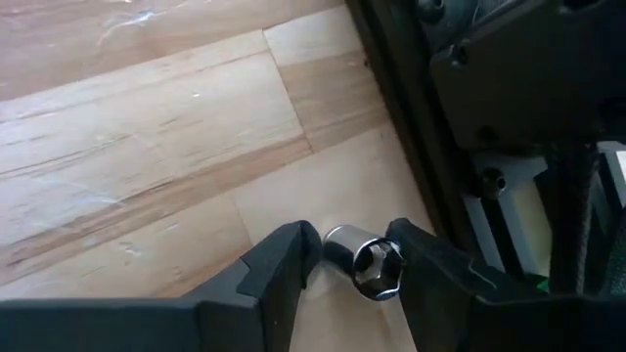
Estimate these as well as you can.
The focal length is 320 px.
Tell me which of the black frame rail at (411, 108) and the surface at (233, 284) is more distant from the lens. The black frame rail at (411, 108)
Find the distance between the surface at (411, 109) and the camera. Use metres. Approx. 0.106 m
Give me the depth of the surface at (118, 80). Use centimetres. Approx. 8.8 cm
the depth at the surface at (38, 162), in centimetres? Approx. 8.2 cm
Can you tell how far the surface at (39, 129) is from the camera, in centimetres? Approx. 8.2 cm
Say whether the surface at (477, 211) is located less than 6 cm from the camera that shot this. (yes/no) No
